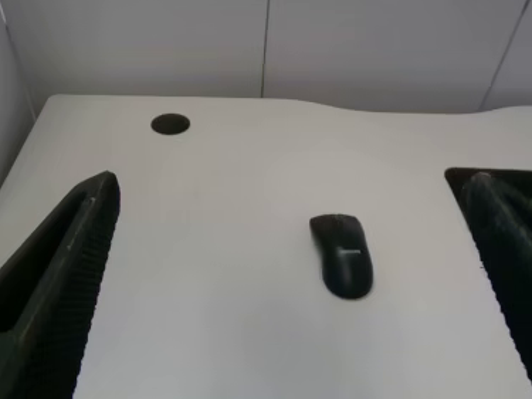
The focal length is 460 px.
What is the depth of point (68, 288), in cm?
8.6
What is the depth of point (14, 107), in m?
0.69
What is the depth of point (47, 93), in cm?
77.2
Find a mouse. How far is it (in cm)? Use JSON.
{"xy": [338, 232], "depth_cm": 50.8}
